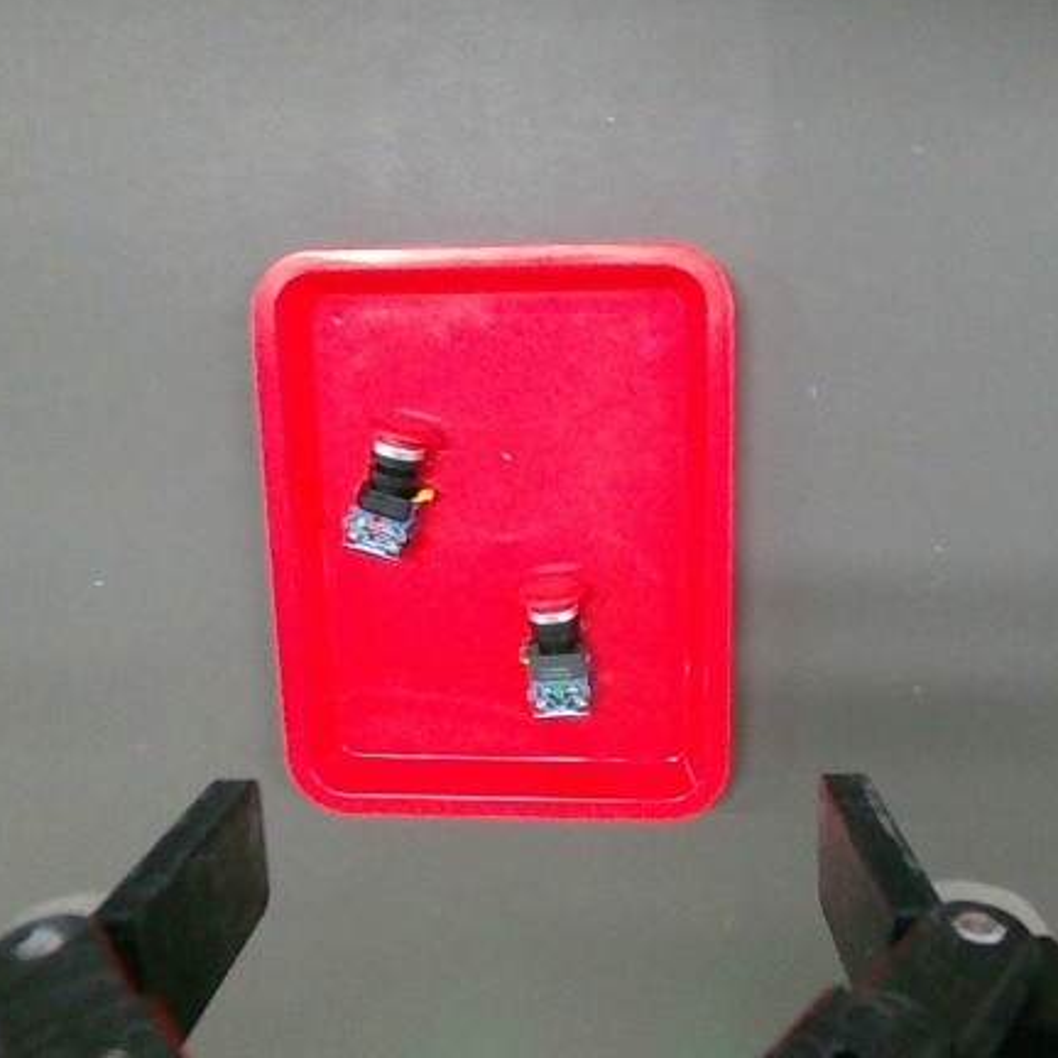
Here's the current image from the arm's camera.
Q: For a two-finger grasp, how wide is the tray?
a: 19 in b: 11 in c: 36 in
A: b
